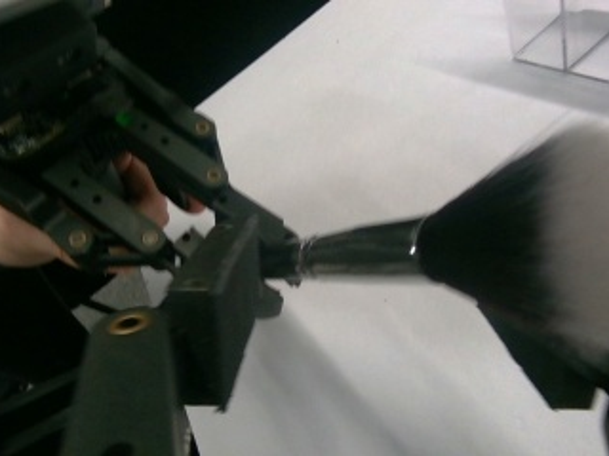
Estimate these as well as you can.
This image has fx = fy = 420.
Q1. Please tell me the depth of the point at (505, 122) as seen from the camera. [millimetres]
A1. 243

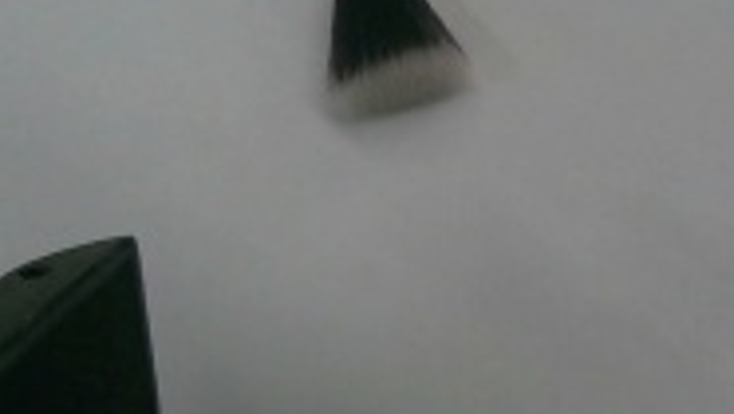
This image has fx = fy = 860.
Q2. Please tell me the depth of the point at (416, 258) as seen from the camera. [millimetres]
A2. 186

